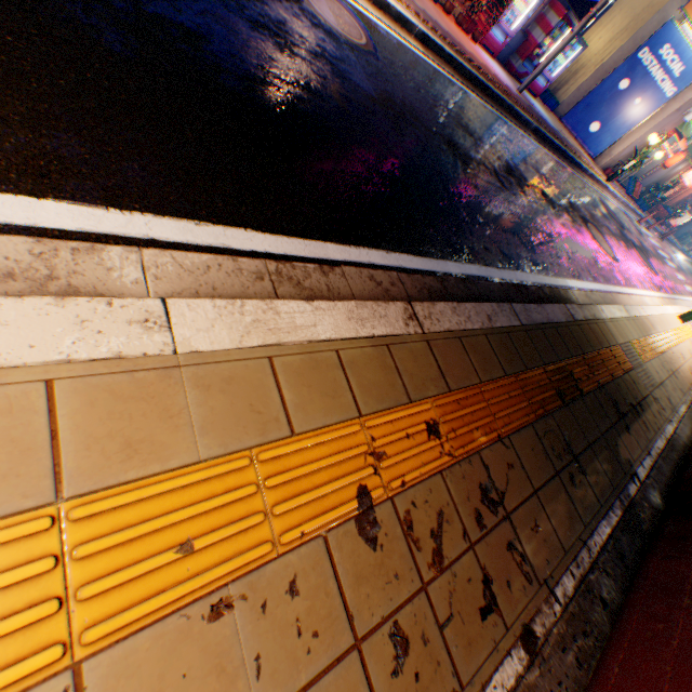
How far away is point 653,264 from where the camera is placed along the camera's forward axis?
13781 millimetres

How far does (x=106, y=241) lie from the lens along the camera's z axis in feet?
4.72

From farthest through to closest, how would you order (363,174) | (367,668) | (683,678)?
(363,174) → (683,678) → (367,668)

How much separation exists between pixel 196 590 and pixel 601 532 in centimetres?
245

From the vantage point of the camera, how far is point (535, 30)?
12.0 metres

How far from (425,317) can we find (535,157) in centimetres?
944

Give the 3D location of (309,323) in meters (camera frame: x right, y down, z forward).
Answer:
(-0.17, -0.10, 1.59)

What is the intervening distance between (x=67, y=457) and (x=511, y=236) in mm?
5142

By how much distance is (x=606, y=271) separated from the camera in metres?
7.37

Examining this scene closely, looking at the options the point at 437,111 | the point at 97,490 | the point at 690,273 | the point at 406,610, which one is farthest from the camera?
the point at 690,273

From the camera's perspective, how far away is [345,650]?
1.06 metres

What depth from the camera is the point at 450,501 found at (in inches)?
62.4

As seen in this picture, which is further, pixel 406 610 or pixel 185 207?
pixel 185 207

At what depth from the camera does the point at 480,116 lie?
7.29 meters

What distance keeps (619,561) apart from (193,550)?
250 cm

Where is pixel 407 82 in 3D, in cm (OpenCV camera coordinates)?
(92, -396, 520)

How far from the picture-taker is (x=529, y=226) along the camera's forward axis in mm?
5453

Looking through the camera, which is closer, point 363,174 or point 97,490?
point 97,490

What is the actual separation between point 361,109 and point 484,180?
2.45 m

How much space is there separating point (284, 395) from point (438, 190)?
3.45 meters

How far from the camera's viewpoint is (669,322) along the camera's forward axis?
7.82 meters

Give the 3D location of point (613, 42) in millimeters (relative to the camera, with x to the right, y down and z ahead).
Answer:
(11293, -12799, 14602)

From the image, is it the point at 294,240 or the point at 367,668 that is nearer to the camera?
the point at 367,668
